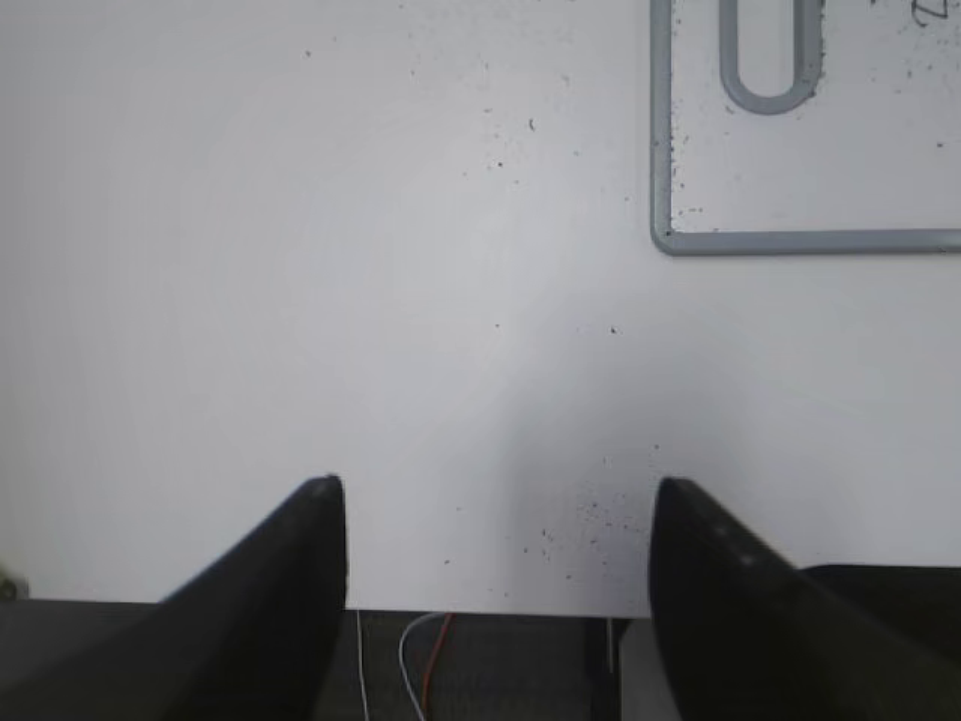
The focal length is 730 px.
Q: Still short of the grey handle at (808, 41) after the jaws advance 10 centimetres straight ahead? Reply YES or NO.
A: YES
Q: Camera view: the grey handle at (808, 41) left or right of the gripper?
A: right
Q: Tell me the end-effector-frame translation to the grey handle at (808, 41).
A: right by 12.8 centimetres, then up by 8.0 centimetres, then forward by 22.6 centimetres
